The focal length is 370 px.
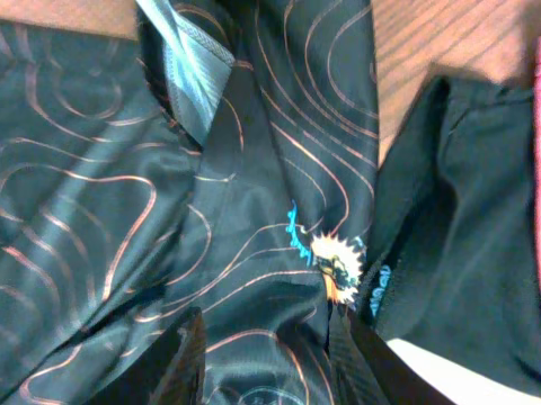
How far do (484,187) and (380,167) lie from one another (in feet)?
0.183

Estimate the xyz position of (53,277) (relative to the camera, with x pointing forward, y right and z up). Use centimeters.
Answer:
(21.3, -12.8, -4.4)

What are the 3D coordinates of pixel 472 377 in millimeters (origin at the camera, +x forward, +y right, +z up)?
(219, 121, -105)

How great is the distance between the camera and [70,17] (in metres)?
0.191

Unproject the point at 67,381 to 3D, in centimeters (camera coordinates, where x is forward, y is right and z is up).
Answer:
(22.0, -12.5, -11.0)

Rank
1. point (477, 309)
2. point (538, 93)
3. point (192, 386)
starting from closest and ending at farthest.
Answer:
point (192, 386), point (538, 93), point (477, 309)

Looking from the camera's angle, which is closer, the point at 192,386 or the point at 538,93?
the point at 192,386

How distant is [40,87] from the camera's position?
197mm

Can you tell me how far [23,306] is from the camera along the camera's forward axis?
217 mm

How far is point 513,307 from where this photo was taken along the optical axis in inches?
8.14

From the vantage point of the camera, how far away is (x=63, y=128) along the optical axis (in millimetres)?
200

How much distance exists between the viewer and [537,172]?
19.1 cm

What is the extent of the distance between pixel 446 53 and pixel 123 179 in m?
0.188

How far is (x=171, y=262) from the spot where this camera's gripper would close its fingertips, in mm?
127

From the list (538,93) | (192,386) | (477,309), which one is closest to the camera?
(192,386)

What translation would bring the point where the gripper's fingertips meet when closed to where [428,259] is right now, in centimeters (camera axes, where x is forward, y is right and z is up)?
(9.0, 8.2, 0.6)

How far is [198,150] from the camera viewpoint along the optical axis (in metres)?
0.200

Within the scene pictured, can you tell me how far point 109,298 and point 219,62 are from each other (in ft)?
0.485

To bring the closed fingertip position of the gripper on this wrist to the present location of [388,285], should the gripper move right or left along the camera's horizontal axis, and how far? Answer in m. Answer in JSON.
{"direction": "right", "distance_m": 0.063}

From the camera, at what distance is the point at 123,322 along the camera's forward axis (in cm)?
21.4

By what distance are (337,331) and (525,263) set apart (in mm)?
168

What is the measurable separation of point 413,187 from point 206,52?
0.130m

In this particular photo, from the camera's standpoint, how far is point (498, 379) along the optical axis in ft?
0.696

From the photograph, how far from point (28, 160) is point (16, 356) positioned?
0.122 metres

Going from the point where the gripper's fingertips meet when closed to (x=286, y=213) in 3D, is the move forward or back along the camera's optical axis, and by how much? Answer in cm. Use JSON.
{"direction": "forward", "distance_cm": 9.5}

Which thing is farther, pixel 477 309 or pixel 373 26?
pixel 477 309

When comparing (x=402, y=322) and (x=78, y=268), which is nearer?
(x=402, y=322)
